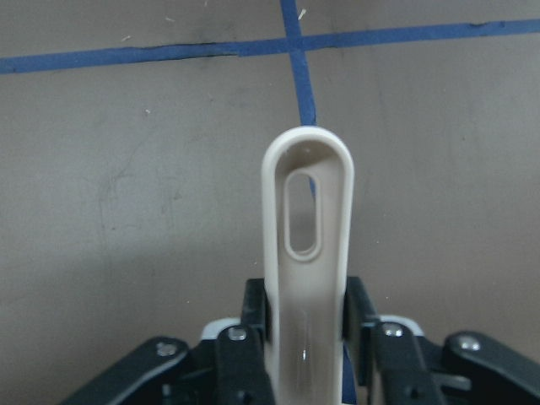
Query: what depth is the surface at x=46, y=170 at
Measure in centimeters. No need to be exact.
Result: The surface at x=46, y=170 sits about 23 centimeters away.
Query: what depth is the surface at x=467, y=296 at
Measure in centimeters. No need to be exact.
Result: The surface at x=467, y=296 sits about 25 centimeters away.
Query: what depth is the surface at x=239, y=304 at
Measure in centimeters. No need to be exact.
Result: The surface at x=239, y=304 sits about 23 centimeters away.
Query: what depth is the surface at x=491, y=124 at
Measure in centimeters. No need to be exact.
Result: The surface at x=491, y=124 sits about 26 centimeters away.
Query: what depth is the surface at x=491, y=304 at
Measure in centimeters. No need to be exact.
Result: The surface at x=491, y=304 sits about 25 centimeters away.
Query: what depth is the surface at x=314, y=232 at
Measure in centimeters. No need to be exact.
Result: The surface at x=314, y=232 sits about 24 centimeters away.
